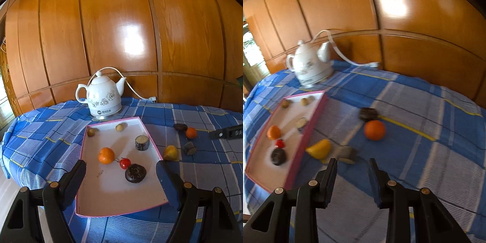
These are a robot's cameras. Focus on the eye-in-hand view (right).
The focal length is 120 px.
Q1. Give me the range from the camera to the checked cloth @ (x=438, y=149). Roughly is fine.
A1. 20 cm

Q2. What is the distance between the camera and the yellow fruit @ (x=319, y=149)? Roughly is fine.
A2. 21 cm

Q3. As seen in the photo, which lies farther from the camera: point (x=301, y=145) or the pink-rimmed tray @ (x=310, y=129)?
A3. the pink-rimmed tray @ (x=310, y=129)

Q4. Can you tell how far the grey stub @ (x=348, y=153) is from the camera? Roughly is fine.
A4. 19 cm

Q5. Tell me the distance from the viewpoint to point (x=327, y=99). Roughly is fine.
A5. 34 cm

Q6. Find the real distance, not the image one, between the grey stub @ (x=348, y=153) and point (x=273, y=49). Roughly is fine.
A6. 117 cm

